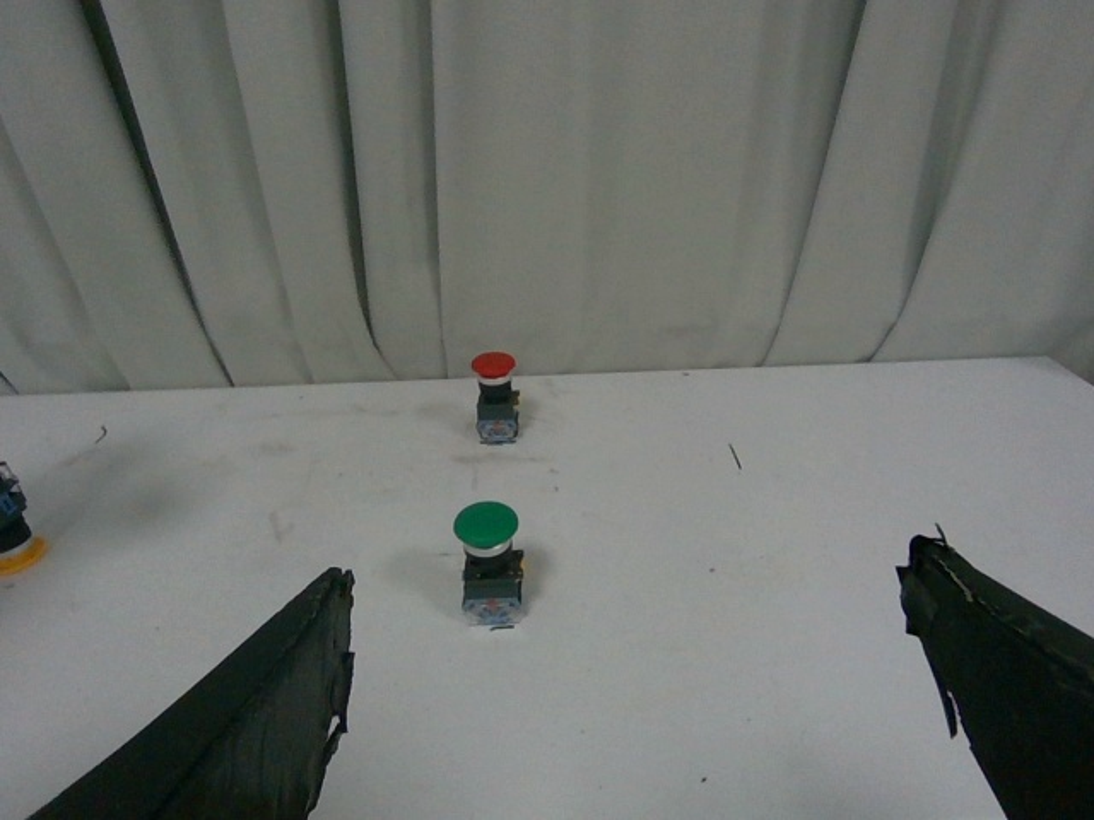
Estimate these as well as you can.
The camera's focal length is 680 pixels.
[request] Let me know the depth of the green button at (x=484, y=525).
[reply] About 39.6 cm.
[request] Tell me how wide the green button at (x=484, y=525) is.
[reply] About 3.6 cm.
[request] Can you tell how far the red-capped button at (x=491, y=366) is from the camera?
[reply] About 58.1 cm.
